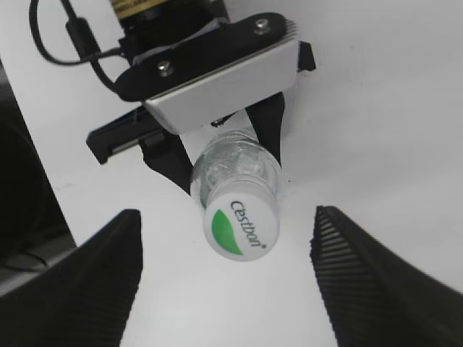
Prompt: the depth at the cap at (x=242, y=228) (m)? Just the number.
Response: 0.14

